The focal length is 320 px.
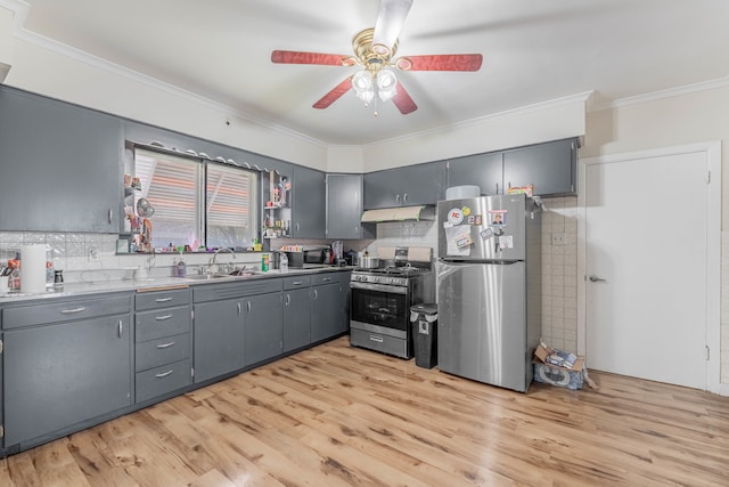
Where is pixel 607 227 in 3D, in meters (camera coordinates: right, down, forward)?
(2.42, -0.16, 3.18)

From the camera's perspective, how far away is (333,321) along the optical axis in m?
4.10

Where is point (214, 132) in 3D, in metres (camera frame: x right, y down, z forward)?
(-1.56, -1.15, 3.31)

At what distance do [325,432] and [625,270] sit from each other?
10.3 feet

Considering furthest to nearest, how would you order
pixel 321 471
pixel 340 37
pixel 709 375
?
pixel 709 375 → pixel 340 37 → pixel 321 471

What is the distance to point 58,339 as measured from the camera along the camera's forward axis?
205 centimetres

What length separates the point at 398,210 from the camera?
4219 millimetres

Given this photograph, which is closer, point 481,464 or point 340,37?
point 481,464

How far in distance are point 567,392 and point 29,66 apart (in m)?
4.85

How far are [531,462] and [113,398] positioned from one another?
2806mm

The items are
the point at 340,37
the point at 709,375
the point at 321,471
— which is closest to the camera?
the point at 321,471

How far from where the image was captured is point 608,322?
10.4ft

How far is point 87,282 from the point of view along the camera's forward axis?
256cm

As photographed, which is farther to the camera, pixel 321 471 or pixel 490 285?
pixel 490 285

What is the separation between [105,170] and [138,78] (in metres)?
0.87

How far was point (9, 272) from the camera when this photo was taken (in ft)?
6.79

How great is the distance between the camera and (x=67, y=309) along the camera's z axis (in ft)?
6.82

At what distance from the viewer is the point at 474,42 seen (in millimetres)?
2279

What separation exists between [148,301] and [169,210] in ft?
3.74

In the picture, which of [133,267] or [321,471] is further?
[133,267]

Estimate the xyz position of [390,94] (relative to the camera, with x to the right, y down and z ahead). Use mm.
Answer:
(164, -957, 2045)

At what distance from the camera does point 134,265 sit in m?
2.86

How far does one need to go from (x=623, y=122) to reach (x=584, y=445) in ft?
9.63
